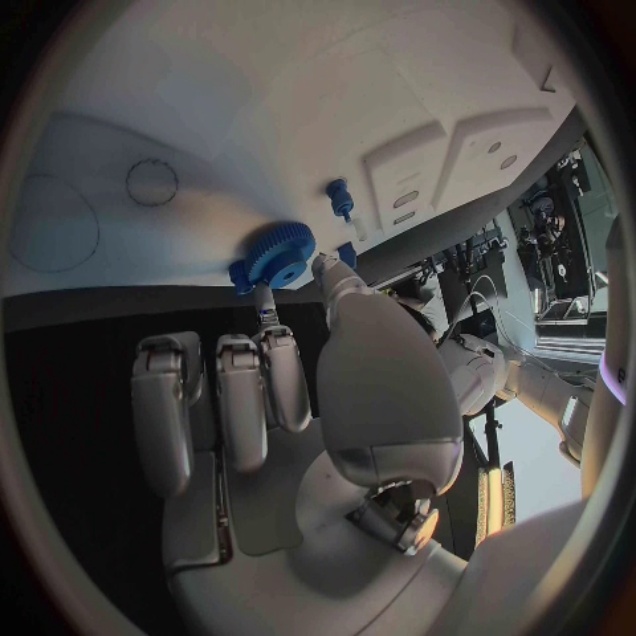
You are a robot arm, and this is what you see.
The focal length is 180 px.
the point at (x=314, y=229) compared to the point at (x=255, y=260), nearer	the point at (x=255, y=260)
the point at (x=449, y=203) observed depth	15.9 centimeters
measured depth of the point at (x=415, y=194)	12.3 centimeters
closer to viewer the point at (x=309, y=229) vs the point at (x=221, y=188)	the point at (x=221, y=188)
the point at (x=241, y=176) observed depth	7.3 centimeters
point-to-point distance the point at (x=309, y=229)–the point at (x=241, y=176)	6.9 centimeters
